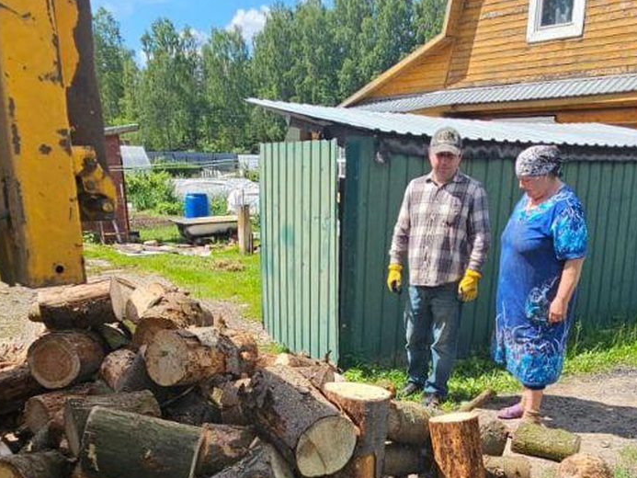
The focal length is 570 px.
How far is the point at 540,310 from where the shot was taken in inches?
142

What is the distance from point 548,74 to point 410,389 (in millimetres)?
8987

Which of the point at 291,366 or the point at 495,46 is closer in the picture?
the point at 291,366

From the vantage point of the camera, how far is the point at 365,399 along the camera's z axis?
8.99 ft

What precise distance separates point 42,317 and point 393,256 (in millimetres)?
2476

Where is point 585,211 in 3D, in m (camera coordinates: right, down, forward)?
(2.88, -0.29, 6.08)

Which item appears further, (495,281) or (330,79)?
(330,79)

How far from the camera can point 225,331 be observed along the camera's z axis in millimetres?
4112

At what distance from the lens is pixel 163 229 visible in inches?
650

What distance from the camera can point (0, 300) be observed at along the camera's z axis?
7.98m

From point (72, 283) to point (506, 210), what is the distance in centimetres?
462

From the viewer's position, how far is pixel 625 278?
258 inches

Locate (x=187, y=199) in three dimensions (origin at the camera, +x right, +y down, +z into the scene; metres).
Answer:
(-3.47, -1.05, 15.52)

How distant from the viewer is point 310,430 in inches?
99.7

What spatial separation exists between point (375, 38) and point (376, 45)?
1.12 metres

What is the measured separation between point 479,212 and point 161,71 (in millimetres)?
59986

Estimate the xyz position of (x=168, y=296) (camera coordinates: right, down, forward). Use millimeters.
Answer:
(-1050, 407, 4063)

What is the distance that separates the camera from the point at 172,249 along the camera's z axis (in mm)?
12495

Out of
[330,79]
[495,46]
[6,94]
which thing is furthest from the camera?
[330,79]

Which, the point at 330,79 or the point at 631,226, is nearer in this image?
the point at 631,226

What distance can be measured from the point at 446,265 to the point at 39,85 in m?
3.02

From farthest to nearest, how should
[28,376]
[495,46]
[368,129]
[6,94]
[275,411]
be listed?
[495,46] → [368,129] → [28,376] → [275,411] → [6,94]

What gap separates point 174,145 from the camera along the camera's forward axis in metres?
60.9
